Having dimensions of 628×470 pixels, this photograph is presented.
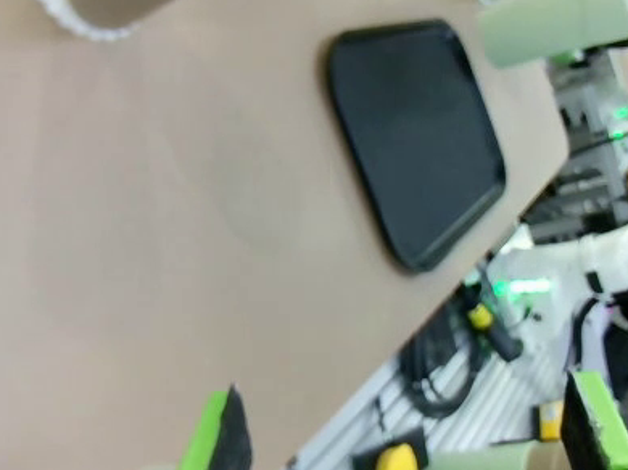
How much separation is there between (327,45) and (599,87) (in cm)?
223.5

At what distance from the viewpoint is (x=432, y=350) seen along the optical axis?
846 millimetres

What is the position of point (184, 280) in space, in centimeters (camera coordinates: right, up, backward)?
(-9.6, -3.4, -42.6)

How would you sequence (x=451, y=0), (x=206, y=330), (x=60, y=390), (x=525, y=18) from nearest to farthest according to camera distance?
(x=60, y=390) → (x=206, y=330) → (x=525, y=18) → (x=451, y=0)

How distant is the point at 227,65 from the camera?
1.625 ft

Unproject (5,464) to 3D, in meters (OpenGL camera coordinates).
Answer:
(-0.175, -0.132, -0.284)

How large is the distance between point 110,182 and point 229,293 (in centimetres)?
12.3

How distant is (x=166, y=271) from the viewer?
420mm

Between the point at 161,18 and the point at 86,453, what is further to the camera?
the point at 161,18

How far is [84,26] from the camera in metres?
0.368

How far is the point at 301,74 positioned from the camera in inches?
22.86

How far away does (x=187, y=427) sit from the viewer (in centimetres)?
40.4

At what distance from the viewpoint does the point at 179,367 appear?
1.362 ft

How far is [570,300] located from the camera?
3.454 ft

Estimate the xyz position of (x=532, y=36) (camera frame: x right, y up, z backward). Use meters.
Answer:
(0.226, 0.205, -0.554)

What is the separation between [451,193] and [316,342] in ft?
0.927

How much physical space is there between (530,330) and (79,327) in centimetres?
94.5

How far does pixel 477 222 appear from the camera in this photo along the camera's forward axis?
2.387 ft

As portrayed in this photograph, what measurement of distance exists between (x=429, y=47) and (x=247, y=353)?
48.3 cm

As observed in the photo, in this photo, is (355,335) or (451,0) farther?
(451,0)

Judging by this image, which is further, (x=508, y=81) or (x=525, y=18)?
(x=508, y=81)

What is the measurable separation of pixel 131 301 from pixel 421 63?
0.481m

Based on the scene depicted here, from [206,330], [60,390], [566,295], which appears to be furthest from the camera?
[566,295]
